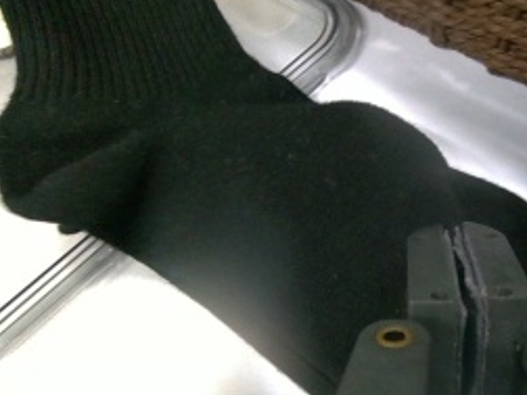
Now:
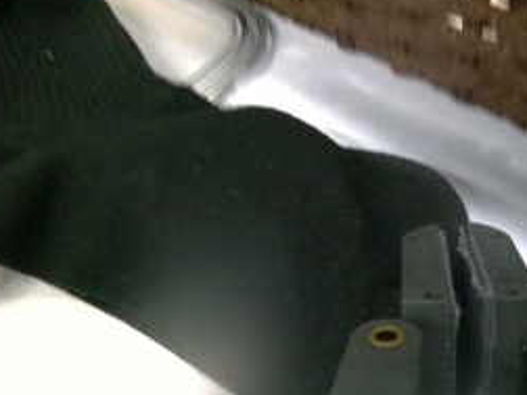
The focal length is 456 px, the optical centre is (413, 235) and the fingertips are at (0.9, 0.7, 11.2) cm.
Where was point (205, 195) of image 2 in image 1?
[299, 182]
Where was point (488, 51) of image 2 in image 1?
out of view
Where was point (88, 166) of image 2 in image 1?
[185, 147]
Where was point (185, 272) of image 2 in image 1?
[276, 264]
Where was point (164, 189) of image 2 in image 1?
[257, 174]
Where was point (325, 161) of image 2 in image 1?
[429, 158]
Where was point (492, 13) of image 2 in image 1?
out of view
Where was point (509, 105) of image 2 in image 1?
out of view
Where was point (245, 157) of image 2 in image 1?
[345, 148]
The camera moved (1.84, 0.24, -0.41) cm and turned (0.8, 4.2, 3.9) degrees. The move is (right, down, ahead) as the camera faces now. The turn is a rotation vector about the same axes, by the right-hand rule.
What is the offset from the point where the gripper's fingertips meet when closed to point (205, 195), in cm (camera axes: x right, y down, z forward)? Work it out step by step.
Match in image 1: (299, 182)
Lens distortion: small
Without the rotation = (299, 182) rotated by (-0.8, -4.2, -3.9) degrees = (260, 197)
Parallax in x = 260 − 205 = 55 px
Pixels from centre = 260 − 413 = -153 px
Depth = (focal length × move right − pixels from centre × move ahead) ÷ parallax = (456 × 1.84 − (-153) × (-0.41)) ÷ 55 = (839.04 − 62.73) ÷ 55 = 776.31 ÷ 55 = 14.1 cm
Right of the camera = (x − centre x) × depth ÷ focal length = (205 − 413) × 14.1 ÷ 456 = -6.4 cm
Down from the camera = (y − centre y) × depth ÷ focal length = (195 − 235) × 14.1 ÷ 456 = -1.2 cm
From the fingertips = (right, down, depth) − fingertips = (-6.4, -1.2, 14.1) − (0.9, 0.7, 11.2) = (-7.3, -1.9, 2.9) cm
Between the fingers? no
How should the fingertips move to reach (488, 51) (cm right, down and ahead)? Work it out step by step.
Match in image 1: out of view, so can't triangulate
Depth by eye ≈ 14.1 cm
Right of the camera = (x − centre x) × depth ÷ focal length = (488 − 413) × 14.1 ÷ 456 = 2.3 cm
Down from the camera = (y − centre y) × depth ÷ focal length = (51 − 235) × 14.1 ÷ 456 = -5.7 cm
From the fingertips = (right, down, depth) − fingertips = (2.3, -5.7, 14.1) − (0.9, 0.7, 11.2) = (1.4, -6.4, 2.9) cm
Between the fingers? no
